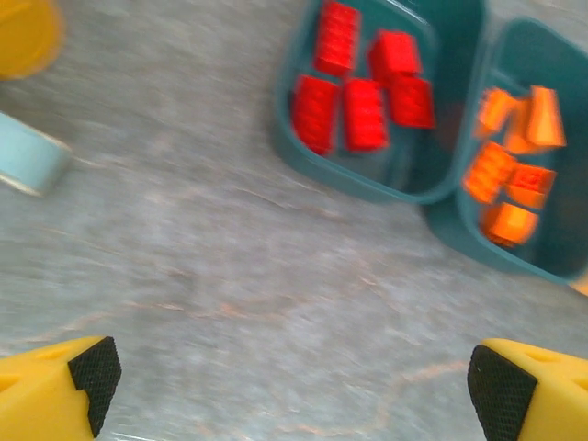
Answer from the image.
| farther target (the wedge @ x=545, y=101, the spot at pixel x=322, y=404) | the wedge @ x=545, y=101 |
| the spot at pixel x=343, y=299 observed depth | 31.9 cm |
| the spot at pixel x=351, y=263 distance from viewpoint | 32.7 cm |
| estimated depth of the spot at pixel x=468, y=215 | 29.0 cm |
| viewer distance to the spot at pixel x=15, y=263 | 25.3 cm |
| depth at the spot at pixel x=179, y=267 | 28.4 cm |
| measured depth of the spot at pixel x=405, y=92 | 34.6 cm |
